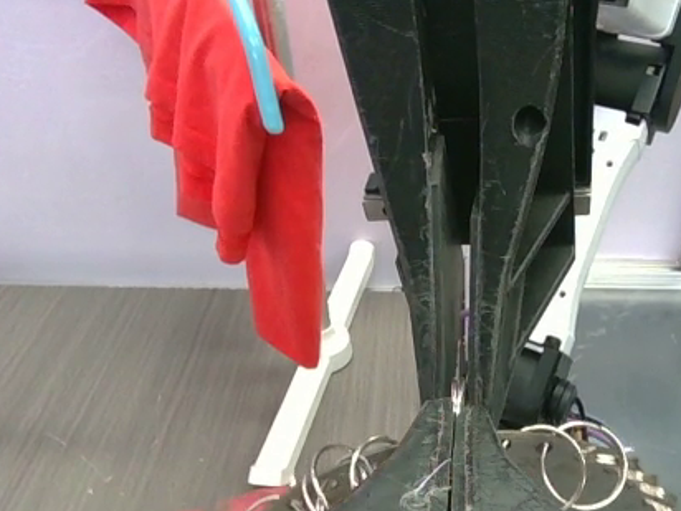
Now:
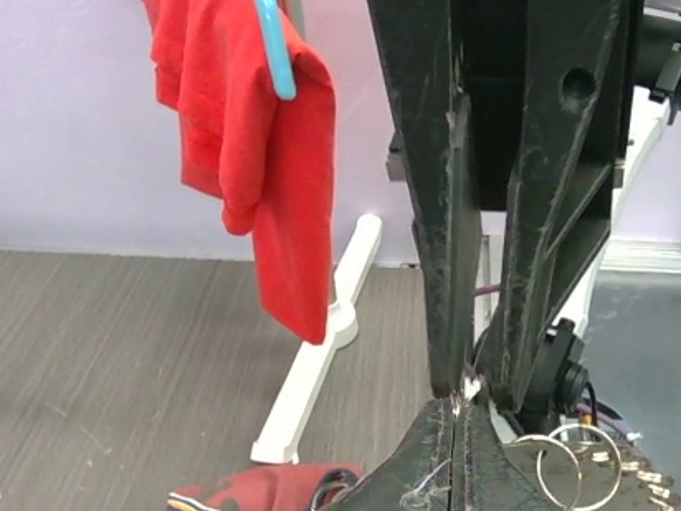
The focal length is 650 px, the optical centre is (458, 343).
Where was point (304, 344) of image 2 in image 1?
[300, 368]
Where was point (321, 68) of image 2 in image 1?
[307, 103]
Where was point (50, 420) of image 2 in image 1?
[50, 450]
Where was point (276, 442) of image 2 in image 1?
[274, 464]
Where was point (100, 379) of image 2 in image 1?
[99, 408]
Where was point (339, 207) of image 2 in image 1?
[329, 235]
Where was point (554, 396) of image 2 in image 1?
[542, 411]
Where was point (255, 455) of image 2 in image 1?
[253, 478]
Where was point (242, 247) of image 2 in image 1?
[236, 276]
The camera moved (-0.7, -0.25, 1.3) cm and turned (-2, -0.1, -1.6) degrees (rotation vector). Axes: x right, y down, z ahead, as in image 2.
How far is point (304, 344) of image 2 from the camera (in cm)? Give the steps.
In image 1: (300, 368)
Lens distortion: small
With the camera's turn undone = (300, 368) rotated by (2, 0.1, 1.6) degrees = (301, 341)
Disparity in x = 301 - 304 = -3 px, too small to triangulate
Depth by eye: about 65.0 cm
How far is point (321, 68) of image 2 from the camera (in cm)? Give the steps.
In image 1: (307, 103)
Lens distortion: small
With the camera's turn undone = (307, 103) rotated by (2, 0.1, 1.6) degrees = (313, 73)
Disparity in x = 313 - 321 = -8 px, too small to triangulate
Depth by eye: about 36.3 cm
